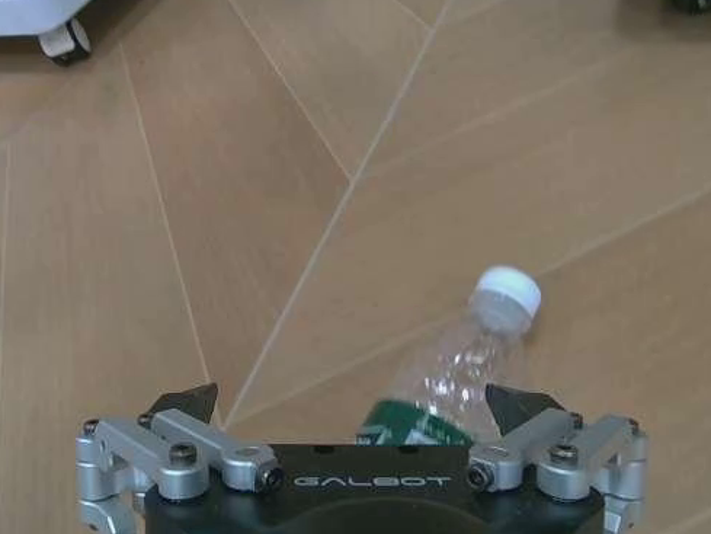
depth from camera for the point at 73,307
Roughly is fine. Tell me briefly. From where the picture was taken, the point at 73,307 is about 405 millimeters away.
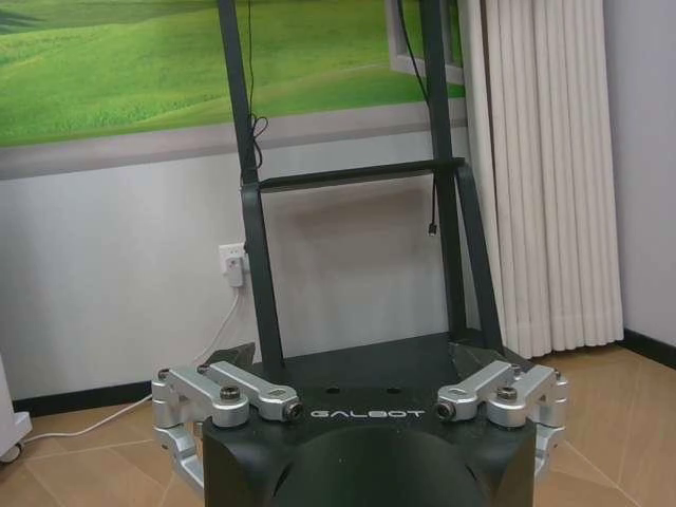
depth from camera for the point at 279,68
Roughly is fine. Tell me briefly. From where the picture was taken, the point at 279,68 is about 1148 millimeters away.
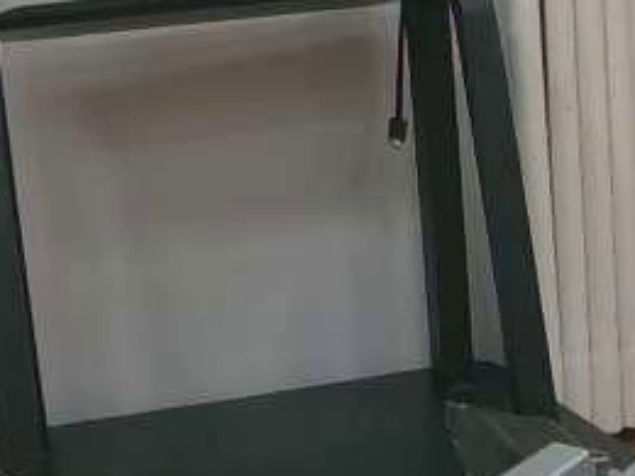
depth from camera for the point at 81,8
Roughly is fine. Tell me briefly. From where the picture was taken, the point at 81,8 is about 867 millimeters away.
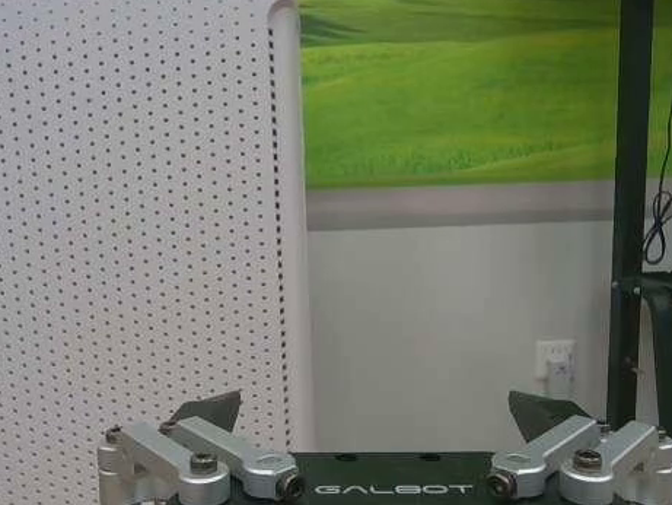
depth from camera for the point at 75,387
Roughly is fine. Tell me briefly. From where the picture was taken, the point at 75,387 is about 684 millimeters away.
